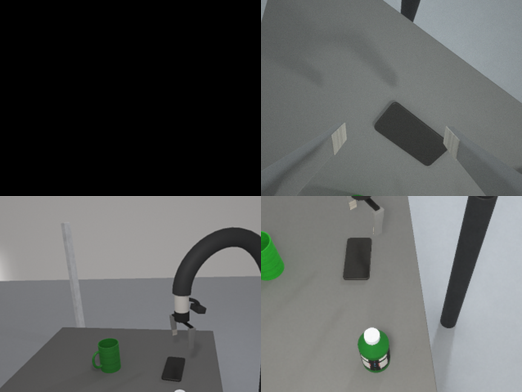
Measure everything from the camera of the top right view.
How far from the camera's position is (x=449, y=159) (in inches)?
8.84

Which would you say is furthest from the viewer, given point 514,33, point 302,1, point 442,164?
point 514,33

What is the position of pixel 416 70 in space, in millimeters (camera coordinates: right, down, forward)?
(43, -48, 184)

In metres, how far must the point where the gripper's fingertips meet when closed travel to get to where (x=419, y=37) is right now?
0.15

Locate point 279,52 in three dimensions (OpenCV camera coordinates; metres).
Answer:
(-0.199, -0.081, 0.187)

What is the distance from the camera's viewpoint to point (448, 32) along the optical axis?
93.3cm

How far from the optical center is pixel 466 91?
0.19 m

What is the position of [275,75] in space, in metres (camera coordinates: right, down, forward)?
(-0.217, -0.041, 0.198)

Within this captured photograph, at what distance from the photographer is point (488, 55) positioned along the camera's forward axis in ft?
3.16

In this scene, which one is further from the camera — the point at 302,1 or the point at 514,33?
the point at 514,33

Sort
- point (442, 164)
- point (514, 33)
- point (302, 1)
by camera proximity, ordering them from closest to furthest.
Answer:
point (302, 1) < point (442, 164) < point (514, 33)

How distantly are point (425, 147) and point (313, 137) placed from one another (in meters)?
0.24

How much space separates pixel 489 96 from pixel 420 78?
5.00 inches

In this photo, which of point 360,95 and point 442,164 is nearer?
point 360,95

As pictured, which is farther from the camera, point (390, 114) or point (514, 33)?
point (514, 33)

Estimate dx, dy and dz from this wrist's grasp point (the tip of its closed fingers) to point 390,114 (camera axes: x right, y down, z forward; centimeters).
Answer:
(-0.6, -0.8, 7.9)

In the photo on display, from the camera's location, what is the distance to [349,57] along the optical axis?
184 mm

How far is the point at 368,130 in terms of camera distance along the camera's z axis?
0.711ft

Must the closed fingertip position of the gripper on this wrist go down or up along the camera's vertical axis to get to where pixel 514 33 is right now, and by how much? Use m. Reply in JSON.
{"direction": "up", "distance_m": 0.590}

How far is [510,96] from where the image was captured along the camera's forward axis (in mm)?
188

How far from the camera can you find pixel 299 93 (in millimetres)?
204

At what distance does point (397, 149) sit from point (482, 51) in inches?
47.84

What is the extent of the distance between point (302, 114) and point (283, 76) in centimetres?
7.8

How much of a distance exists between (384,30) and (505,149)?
1.062 ft

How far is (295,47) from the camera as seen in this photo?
184mm

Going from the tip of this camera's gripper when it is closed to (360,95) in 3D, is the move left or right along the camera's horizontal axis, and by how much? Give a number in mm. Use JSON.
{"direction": "left", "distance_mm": 61}

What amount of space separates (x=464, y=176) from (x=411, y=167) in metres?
0.12
